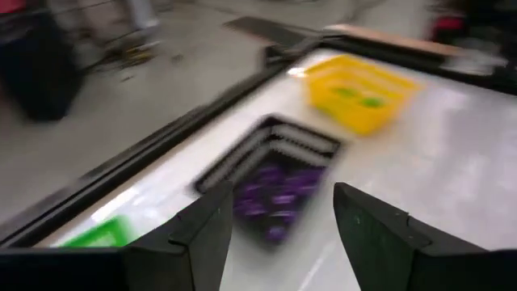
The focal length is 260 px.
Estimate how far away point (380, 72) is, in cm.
42.9
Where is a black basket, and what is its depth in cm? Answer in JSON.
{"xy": [275, 164], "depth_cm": 35.0}
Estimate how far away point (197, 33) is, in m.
3.148
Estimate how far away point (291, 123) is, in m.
0.335
